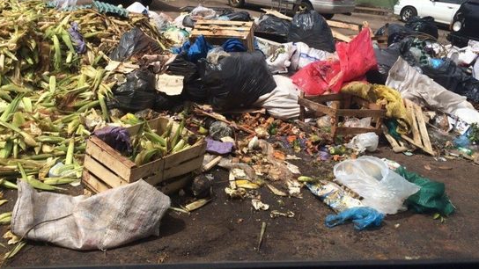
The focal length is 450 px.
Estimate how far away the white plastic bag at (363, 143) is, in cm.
489.5
